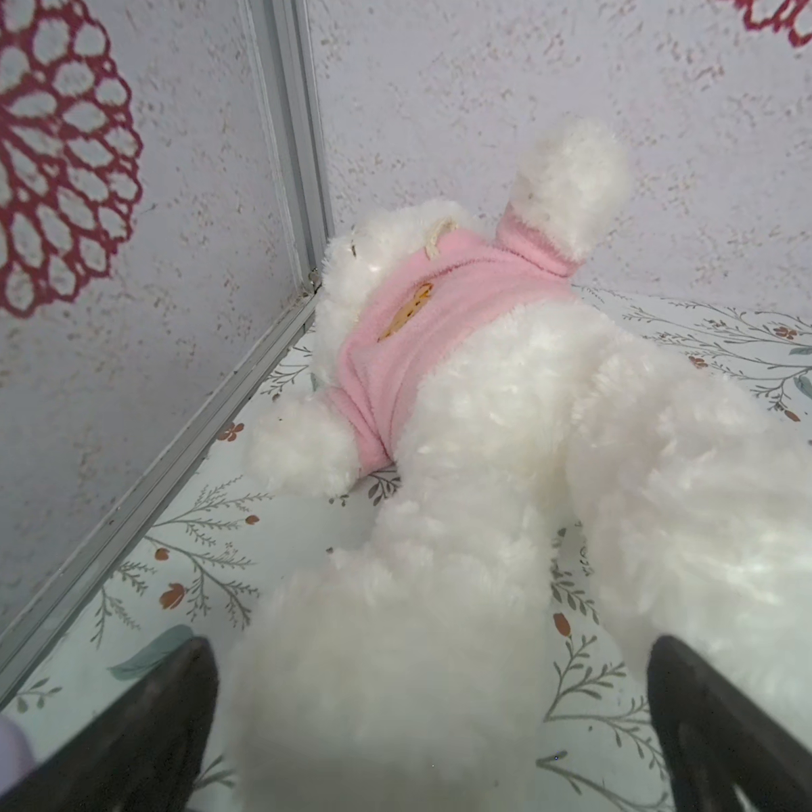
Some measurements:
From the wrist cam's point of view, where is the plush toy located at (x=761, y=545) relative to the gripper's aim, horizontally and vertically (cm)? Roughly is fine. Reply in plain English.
You'd go 7 cm to the right and 2 cm up.

